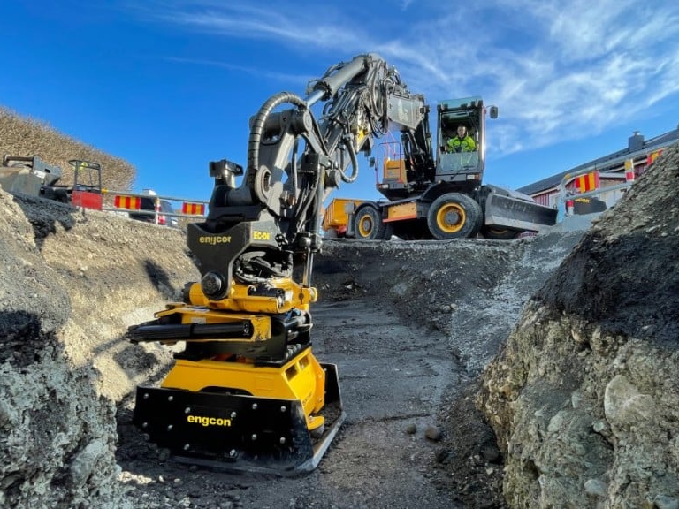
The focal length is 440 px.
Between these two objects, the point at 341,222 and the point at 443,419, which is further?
the point at 341,222

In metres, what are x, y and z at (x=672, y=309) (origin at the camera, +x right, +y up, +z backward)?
(1.37, -0.23, -1.76)

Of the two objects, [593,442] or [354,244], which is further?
[354,244]

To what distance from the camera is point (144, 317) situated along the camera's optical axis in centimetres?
566

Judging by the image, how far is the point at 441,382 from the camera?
190 inches

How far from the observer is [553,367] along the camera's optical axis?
7.83 ft

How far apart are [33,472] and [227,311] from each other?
1.95 m

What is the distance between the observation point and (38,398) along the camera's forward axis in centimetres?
183

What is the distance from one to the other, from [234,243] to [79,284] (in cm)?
253

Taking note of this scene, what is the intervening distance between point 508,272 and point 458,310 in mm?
1557

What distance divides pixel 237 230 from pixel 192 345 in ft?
3.54

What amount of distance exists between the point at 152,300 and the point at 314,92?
3577mm

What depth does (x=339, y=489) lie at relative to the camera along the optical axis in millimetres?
2862

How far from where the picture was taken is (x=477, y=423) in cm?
331

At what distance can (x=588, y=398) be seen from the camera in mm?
1972

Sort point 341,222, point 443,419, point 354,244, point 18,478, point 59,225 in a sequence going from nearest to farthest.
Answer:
point 18,478 → point 443,419 → point 59,225 → point 354,244 → point 341,222

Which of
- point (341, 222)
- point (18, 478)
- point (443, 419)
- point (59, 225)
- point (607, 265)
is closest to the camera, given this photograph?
point (18, 478)

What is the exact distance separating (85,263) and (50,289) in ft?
10.8

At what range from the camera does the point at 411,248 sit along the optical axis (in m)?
9.10

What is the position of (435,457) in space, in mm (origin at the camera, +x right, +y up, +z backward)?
(702, -1475, -3179)

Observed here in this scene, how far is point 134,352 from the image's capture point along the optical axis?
16.1 ft

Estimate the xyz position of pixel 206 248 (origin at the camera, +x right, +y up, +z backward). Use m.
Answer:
(-1.03, 0.05, -3.48)
